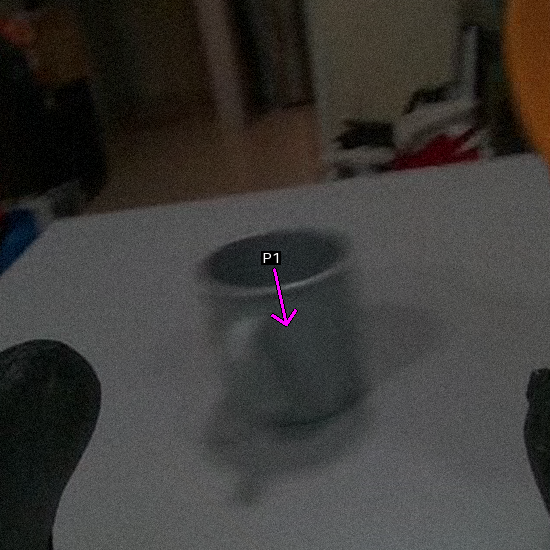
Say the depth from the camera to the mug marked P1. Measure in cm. The mug marked P1 sits about 32.7 centimetres away.
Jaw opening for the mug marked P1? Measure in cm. Around 7.1 centimetres, I'd say.
